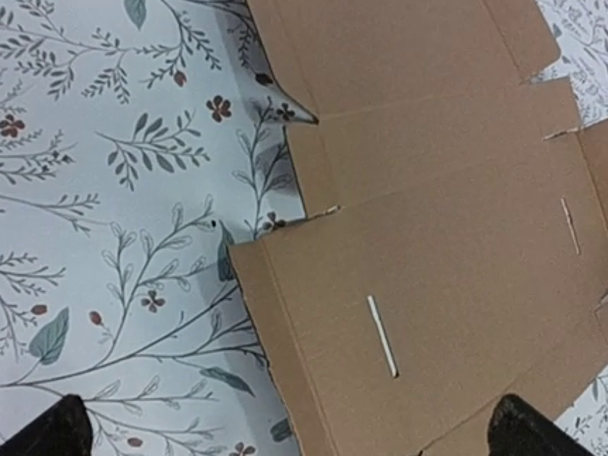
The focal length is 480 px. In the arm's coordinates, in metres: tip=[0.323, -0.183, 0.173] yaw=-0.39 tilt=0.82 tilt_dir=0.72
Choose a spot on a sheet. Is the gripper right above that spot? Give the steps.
Sheet: pixel (65, 110)
Where the gripper would land: (155, 359)
Offset right in the picture: about -0.062 m
Offset up in the picture: about 0.136 m
Picture right, in the arm's axes = (cos(yaw), sin(yaw)) = (cos(-0.39), sin(-0.39)) = (0.925, -0.380)
Picture up, in the arm's axes = (-sin(yaw), cos(yaw)) = (0.380, 0.925)
Move = offset right * picture right + offset up * picture up = -0.062 * (0.925, -0.380) + 0.136 * (0.380, 0.925) = (-0.006, 0.149) m
Goal = tip + move = (0.323, -0.183) + (-0.006, 0.149) = (0.317, -0.034) m
Distance to move = sqrt((-0.006)^2 + 0.149^2) = 0.149 m
Lined up (within 0.02 m)? 0.149 >= 0.02, so no
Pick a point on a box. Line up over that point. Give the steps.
Box: pixel (470, 237)
Where the gripper would land: (155, 359)
Offset right in the picture: about 0.237 m
Offset up in the picture: about 0.082 m
Picture right, in the arm's axes = (cos(yaw), sin(yaw)) = (cos(-0.39), sin(-0.39)) = (0.925, -0.380)
Picture up, in the arm's axes = (-sin(yaw), cos(yaw)) = (0.380, 0.925)
Move = offset right * picture right + offset up * picture up = 0.237 * (0.925, -0.380) + 0.082 * (0.380, 0.925) = (0.250, -0.014) m
Goal = tip + move = (0.323, -0.183) + (0.250, -0.014) = (0.573, -0.197) m
Distance to move = sqrt(0.250^2 + (-0.014)^2) = 0.250 m
Lined up to begin with (within 0.02 m)? 0.250 >= 0.02, so no
